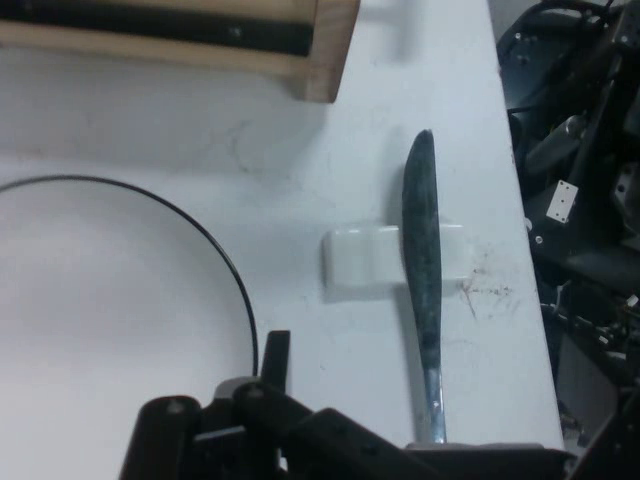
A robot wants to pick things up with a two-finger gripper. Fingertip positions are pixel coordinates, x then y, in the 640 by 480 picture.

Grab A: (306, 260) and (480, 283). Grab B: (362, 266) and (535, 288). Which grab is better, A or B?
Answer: A

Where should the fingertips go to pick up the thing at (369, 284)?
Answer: [[305, 261], [479, 292]]

